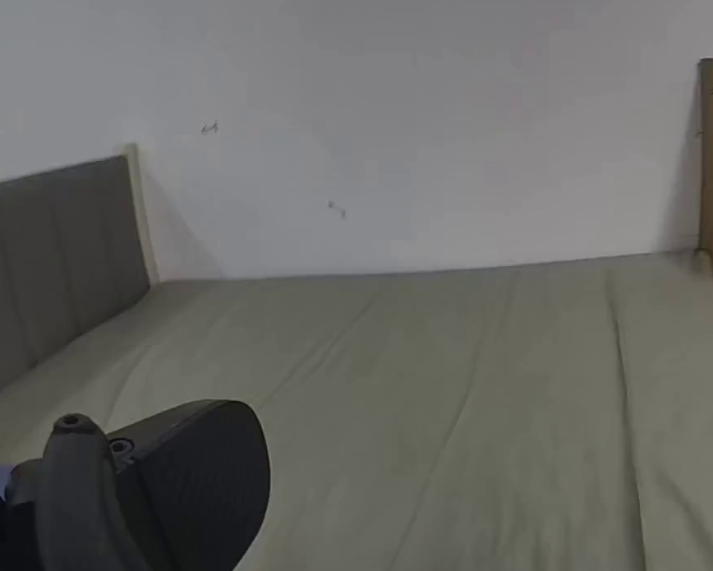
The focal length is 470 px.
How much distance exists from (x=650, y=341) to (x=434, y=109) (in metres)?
0.70

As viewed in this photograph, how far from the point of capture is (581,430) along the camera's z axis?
1.658ft

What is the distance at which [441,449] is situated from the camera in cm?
54.1

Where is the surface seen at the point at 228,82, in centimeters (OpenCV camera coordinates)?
(-35.5, -48.8, 112.1)

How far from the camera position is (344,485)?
1.682ft

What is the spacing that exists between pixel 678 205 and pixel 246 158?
44.31 inches

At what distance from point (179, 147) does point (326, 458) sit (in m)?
0.97

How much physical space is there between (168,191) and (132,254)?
197mm

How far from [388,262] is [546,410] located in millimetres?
682

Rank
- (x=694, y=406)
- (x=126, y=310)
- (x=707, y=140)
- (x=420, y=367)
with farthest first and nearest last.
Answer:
(x=126, y=310) → (x=707, y=140) → (x=420, y=367) → (x=694, y=406)

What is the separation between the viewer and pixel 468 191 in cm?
107.6

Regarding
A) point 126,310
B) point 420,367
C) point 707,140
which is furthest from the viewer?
point 126,310

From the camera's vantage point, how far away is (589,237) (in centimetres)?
104.8

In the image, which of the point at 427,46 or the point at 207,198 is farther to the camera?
the point at 207,198

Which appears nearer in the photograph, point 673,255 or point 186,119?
point 673,255

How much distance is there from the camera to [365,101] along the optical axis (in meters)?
1.06

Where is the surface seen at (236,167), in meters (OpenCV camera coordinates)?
(-0.322, -0.289, 1.195)

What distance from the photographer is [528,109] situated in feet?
3.20

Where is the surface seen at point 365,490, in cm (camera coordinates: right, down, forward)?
(-0.4, 22.7, 50.2)

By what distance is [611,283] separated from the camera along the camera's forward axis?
87.6 cm

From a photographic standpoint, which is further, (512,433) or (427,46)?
(427,46)

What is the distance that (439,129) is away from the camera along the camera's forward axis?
1.04 m

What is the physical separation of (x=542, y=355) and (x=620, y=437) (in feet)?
0.75
